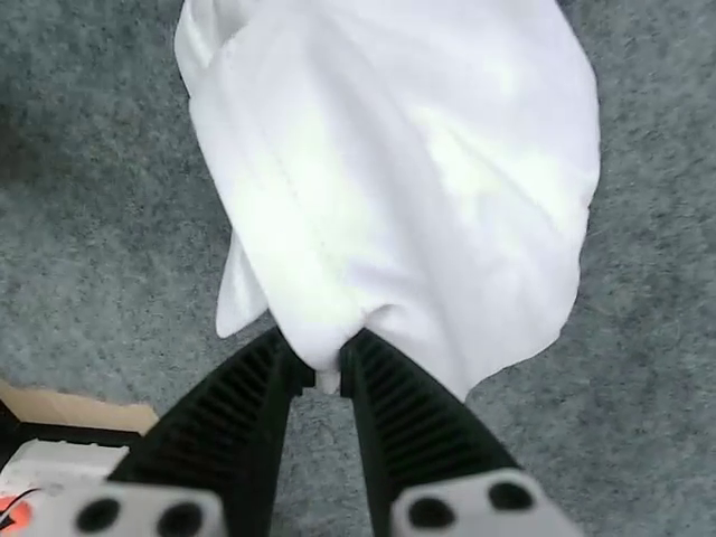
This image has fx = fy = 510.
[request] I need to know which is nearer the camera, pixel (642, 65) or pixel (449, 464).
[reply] Pixel (449, 464), I think.
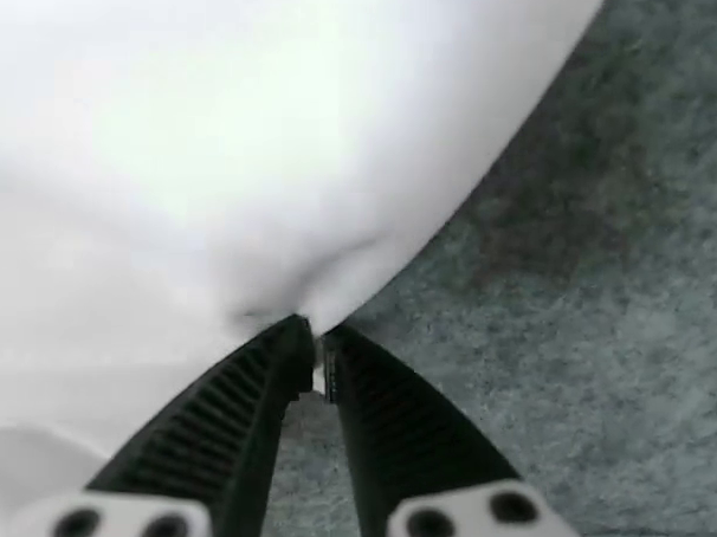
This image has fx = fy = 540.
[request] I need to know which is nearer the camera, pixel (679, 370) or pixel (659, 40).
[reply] Pixel (659, 40), I think.
